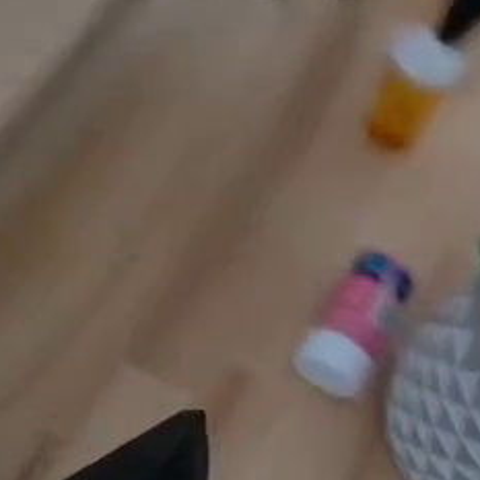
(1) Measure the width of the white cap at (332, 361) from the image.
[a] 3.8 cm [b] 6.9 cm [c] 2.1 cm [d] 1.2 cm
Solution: a
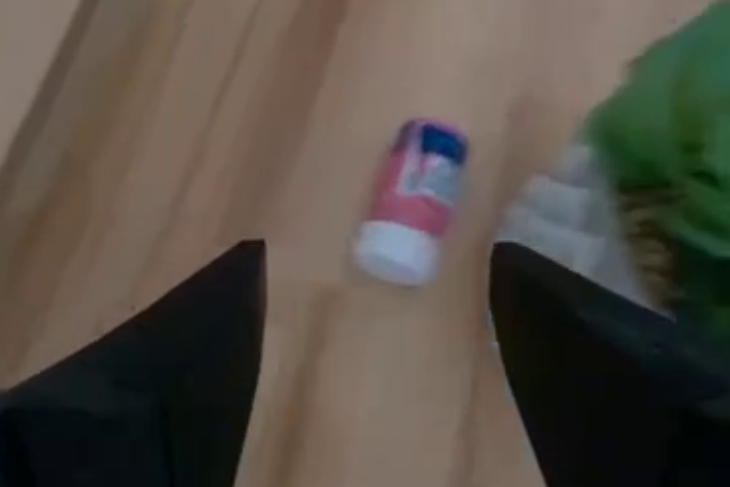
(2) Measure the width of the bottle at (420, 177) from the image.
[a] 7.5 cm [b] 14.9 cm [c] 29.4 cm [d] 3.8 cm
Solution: d
